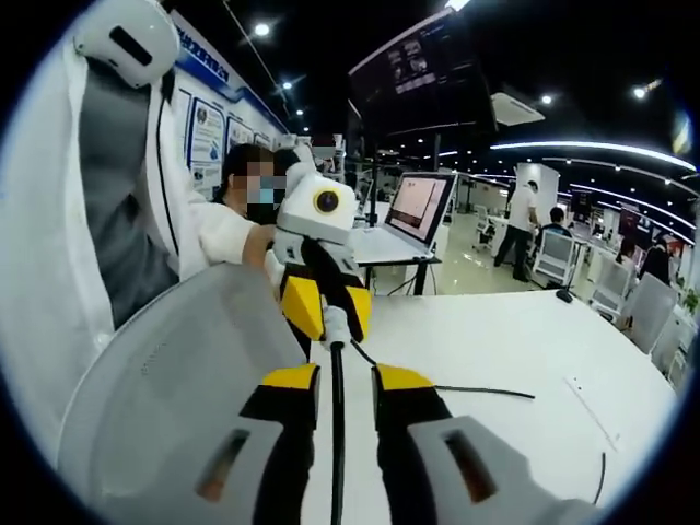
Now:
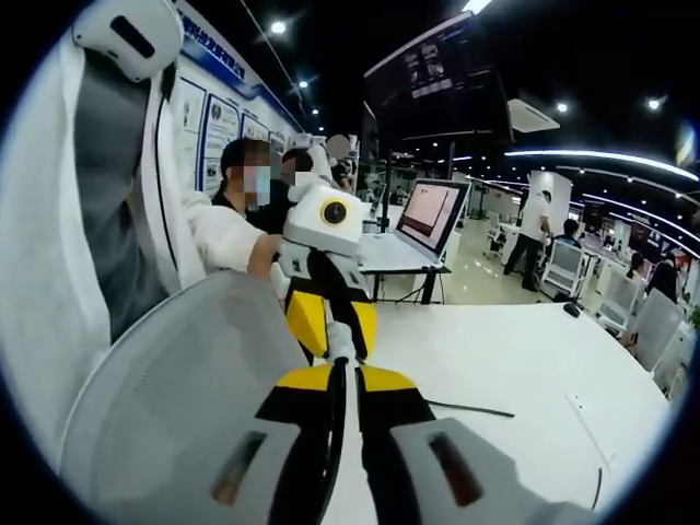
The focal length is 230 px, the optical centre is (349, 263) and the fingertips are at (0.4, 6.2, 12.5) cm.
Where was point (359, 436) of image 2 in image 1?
[375, 435]
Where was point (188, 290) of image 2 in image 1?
[185, 282]
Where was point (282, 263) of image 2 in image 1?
[277, 250]
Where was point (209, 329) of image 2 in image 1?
[207, 320]
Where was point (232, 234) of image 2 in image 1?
[225, 227]
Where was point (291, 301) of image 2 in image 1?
[286, 286]
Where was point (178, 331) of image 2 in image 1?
[176, 323]
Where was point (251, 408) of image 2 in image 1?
[236, 406]
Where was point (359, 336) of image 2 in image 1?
[354, 319]
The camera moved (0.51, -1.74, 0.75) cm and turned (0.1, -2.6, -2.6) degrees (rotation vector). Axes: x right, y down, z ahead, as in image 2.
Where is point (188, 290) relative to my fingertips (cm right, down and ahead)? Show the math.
In image 1: (185, 282)
Lens distortion: too large to triangulate
Depth ≈ 21.6 cm
Right of the camera ≈ -18.5 cm
Down from the camera ≈ 3.1 cm
From the fingertips = (right, down, depth) - fingertips = (-18.5, 3.1, 21.6) - (0.4, 6.2, 12.5) = (-18.9, -3.1, 9.1) cm
Is that point where the fingertips would close? no
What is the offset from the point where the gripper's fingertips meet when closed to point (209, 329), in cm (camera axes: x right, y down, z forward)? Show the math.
In image 1: (207, 320)
Lens distortion: too large to triangulate
Depth ≈ 23.2 cm
Right of the camera ≈ -16.9 cm
Down from the camera ≈ 8.0 cm
From the fingertips = (right, down, depth) - fingertips = (-16.9, 8.0, 23.2) - (0.4, 6.2, 12.5) = (-17.3, 1.8, 10.7) cm
Is that point where the fingertips would close? no
